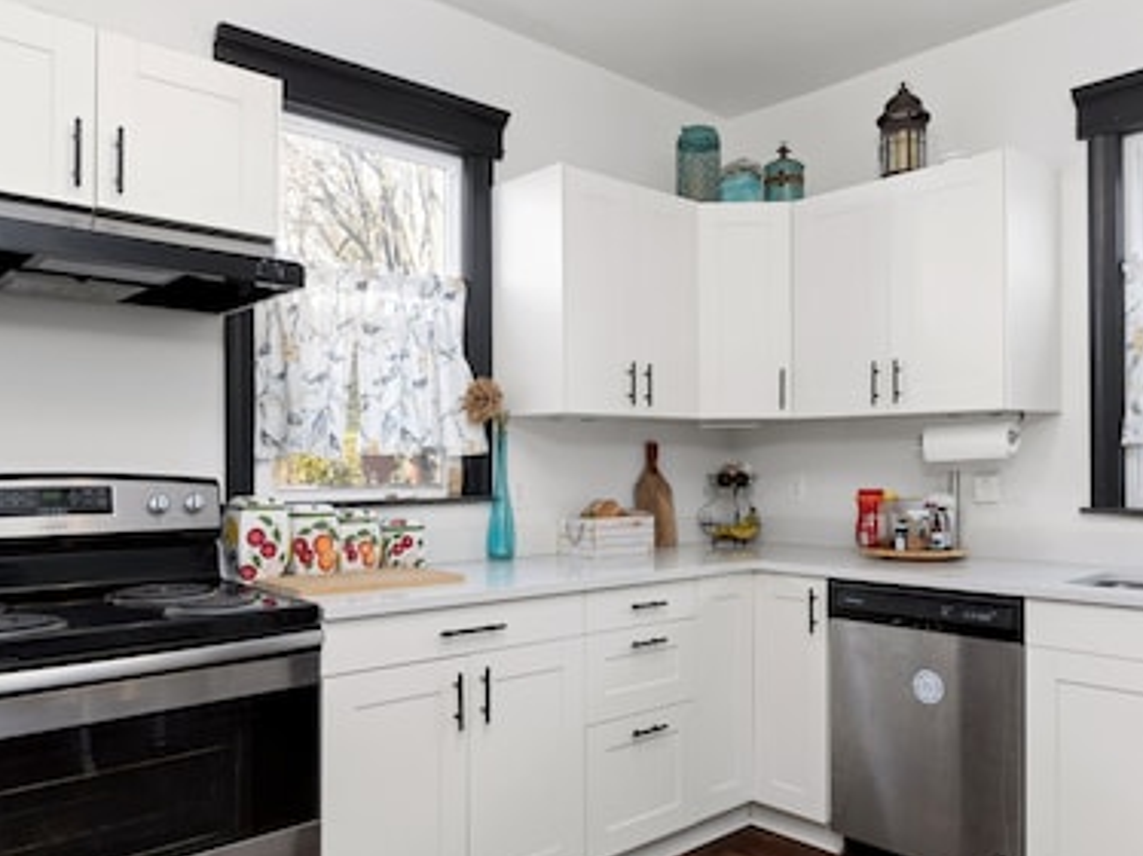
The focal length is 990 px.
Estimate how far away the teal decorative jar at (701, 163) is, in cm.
369.9
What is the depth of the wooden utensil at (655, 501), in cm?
377.3
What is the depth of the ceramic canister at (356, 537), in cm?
273.2
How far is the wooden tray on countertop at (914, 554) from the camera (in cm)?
318.4
